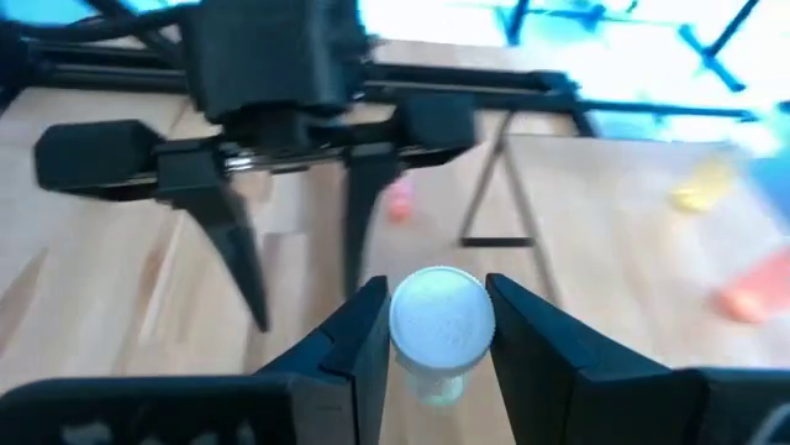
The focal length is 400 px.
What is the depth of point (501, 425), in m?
0.322
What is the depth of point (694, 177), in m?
0.282
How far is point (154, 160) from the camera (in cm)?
17.0
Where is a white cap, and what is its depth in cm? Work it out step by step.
Location: (440, 308)
Opposite edges: (441, 267), (441, 373)
Size in the image = 373 - 267 = 106 px
Real size ≈ 2.5 cm
Depth = focal length × real size / size in the image = 400 × 2.5 / 106 = 9.4 cm
